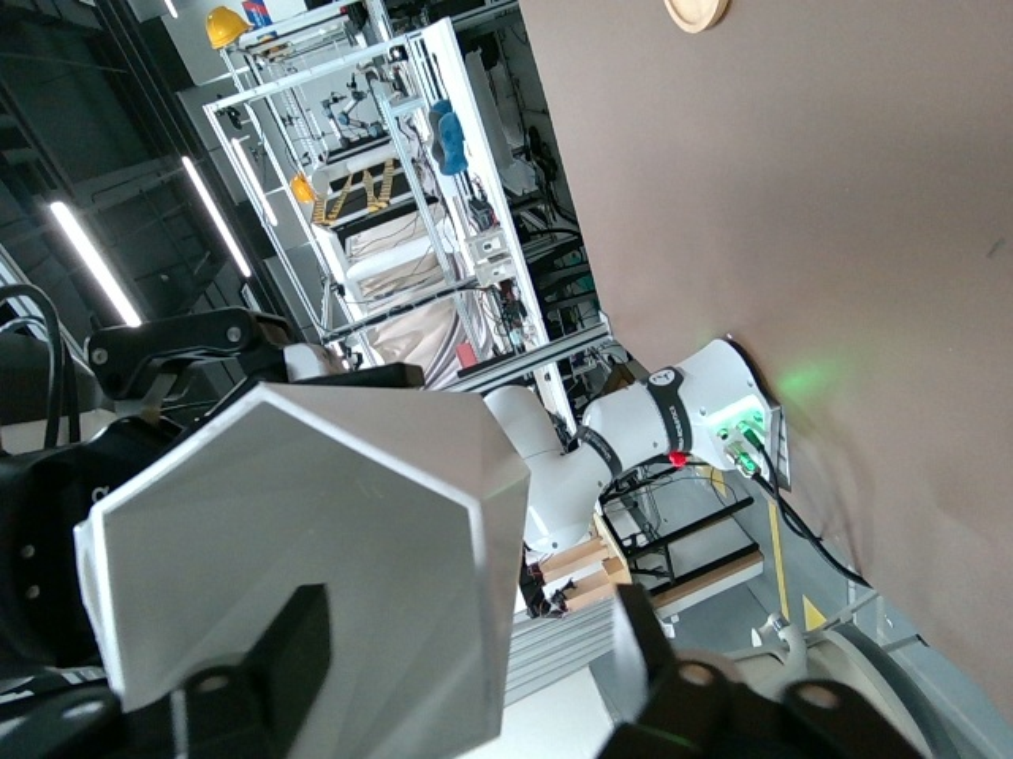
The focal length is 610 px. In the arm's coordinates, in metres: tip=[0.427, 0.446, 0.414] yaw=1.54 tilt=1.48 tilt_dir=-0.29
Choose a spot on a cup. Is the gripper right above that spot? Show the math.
Cup: at (317, 522)
Going straight down, the gripper lands at: (470, 604)
Gap right in the image ≈ -0.036 m
Gap up in the image ≈ -0.005 m (measured in the arm's xy plane; from this camera angle, the point appears above the landing spot)
Image right, in the arm's axes = (cos(yaw), sin(yaw)) = (cos(1.54), sin(1.54)) = (0.031, 1.000)
Image up, in the arm's axes = (-sin(yaw), cos(yaw)) = (-1.000, 0.031)
Move = gap right * image right + gap up * image up = -0.036 * (0.031, 1.000) + (-0.005) * (-1.000, 0.031) = (0.004, -0.036) m
Goal = tip + move = (0.427, 0.446) + (0.004, -0.036) = (0.431, 0.410) m
Length of the move = sqrt(0.004^2 + (-0.036)^2) = 0.036 m
Lined up (within 0.02 m)? 0.036 >= 0.02, so no
